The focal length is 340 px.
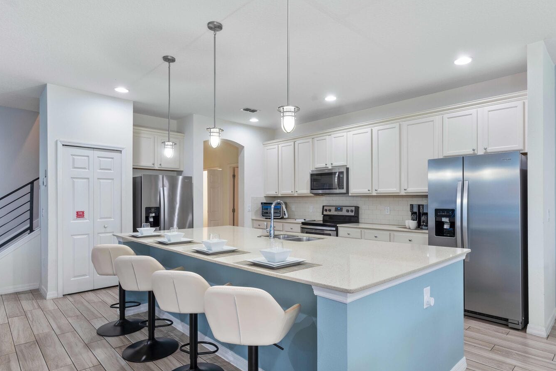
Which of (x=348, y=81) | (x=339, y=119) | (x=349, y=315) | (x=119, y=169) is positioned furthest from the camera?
(x=339, y=119)

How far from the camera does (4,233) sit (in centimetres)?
557

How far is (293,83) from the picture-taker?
4203mm

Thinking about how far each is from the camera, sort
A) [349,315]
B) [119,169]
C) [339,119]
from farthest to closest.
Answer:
[339,119]
[119,169]
[349,315]

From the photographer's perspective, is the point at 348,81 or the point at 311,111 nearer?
the point at 348,81

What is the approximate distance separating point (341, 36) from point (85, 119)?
3.54 meters

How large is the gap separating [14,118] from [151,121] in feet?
7.09

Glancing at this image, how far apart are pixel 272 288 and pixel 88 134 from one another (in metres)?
3.74

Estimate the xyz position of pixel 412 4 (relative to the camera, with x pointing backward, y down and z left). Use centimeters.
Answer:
(-250, -132, -98)

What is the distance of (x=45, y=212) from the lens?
4.52m

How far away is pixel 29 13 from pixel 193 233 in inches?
89.6

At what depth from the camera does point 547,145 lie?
318cm

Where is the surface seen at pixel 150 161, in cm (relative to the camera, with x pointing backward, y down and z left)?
(-561, -39, 208)

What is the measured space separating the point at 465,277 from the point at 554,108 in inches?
79.8

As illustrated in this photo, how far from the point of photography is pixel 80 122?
457cm

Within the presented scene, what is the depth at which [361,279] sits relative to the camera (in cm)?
156

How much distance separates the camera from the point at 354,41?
10.1 ft

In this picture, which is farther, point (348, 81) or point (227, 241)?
point (348, 81)

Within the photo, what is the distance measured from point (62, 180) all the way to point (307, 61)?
135 inches

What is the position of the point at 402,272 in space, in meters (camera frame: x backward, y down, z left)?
(-1.69, 0.44, -0.63)

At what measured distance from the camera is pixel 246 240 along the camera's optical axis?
3043mm

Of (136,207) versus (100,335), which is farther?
(136,207)

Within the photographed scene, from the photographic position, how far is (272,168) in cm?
652
